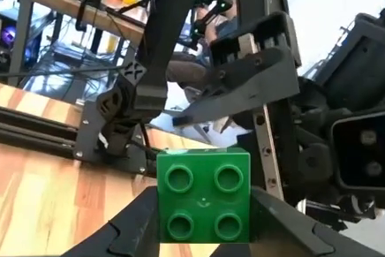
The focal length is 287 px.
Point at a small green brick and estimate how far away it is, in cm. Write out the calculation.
Location: (203, 201)
Edge pixels: (203, 149), (203, 242)
Apparent span = 242 − 149 = 93 px
Physical span ≈ 3.2 cm
Distance from the camera = focal length × physical span ÷ apparent span = 287 × 3.2 ÷ 93 = 9.9 cm
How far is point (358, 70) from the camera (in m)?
0.20
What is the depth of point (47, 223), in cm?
35.8
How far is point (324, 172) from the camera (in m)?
0.17
